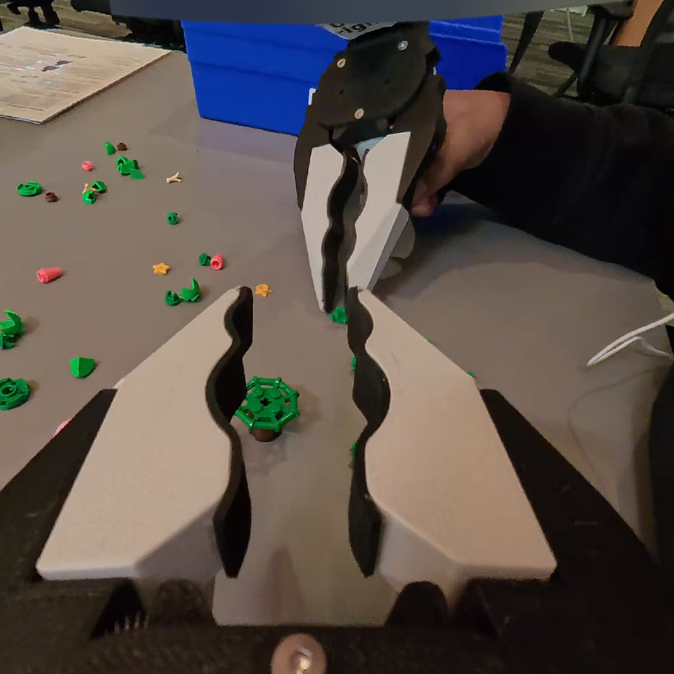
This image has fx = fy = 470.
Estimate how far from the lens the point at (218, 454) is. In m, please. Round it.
0.08m
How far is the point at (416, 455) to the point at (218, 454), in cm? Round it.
3cm
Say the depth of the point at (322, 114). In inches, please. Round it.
11in
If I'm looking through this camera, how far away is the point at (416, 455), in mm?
81mm
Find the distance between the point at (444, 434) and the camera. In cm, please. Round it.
9cm
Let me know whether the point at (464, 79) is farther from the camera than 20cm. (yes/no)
yes
